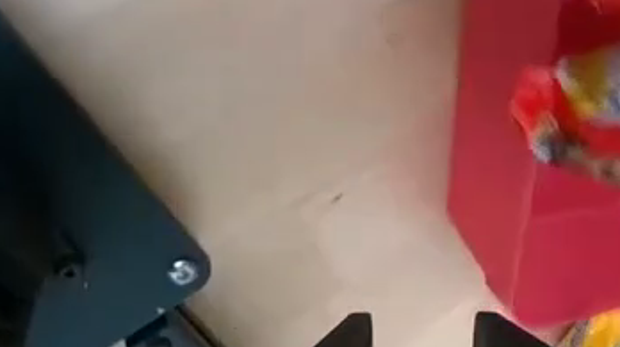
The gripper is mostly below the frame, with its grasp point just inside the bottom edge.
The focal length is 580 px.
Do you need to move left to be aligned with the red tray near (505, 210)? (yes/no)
no
